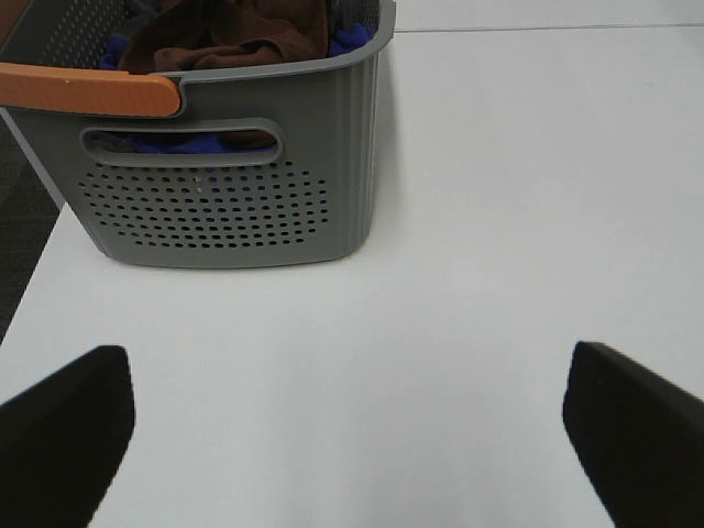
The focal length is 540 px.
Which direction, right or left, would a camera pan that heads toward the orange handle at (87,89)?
Left.
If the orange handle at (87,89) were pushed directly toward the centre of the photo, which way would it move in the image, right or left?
Right.
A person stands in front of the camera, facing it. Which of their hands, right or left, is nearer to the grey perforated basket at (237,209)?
Right.
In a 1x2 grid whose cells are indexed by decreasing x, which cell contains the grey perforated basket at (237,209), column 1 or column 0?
Column 1.
